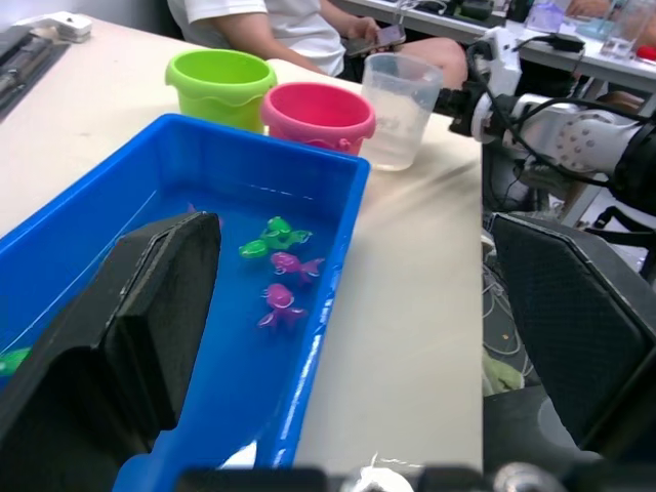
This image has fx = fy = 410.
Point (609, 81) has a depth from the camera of 0.98 metres.
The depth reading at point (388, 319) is 0.31 metres.
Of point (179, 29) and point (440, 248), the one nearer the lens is point (440, 248).
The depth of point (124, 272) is 0.06 metres.
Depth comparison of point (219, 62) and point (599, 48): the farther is point (599, 48).
